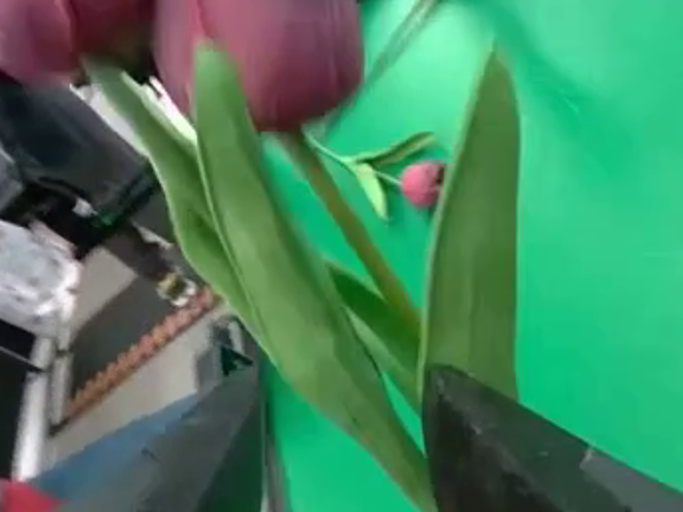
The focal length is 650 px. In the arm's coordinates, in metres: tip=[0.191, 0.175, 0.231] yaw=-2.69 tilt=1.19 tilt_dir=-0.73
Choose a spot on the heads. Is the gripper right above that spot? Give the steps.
Heads: pixel (253, 14)
Going straight down, the gripper lands at: (351, 394)
Gap right in the image ≈ 0.020 m (measured parallel to the ground, though from here the point appears left of the landing spot)
Gap up in the image ≈ 0.038 m
Image right, in the arm's axes = (cos(yaw), sin(yaw)) = (cos(-2.69), sin(-2.69)) = (-0.900, -0.436)
Image up, in the arm's axes = (-sin(yaw), cos(yaw)) = (0.436, -0.900)
Move = gap right * image right + gap up * image up = 0.020 * (-0.900, -0.436) + 0.038 * (0.436, -0.900) = (-0.001, -0.043) m
Goal = tip + move = (0.191, 0.175) + (-0.001, -0.043) = (0.190, 0.132) m
Length of the move = sqrt((-0.001)^2 + (-0.043)^2) = 0.043 m
Lined up (within 0.02 m)? 0.043 >= 0.02, so no
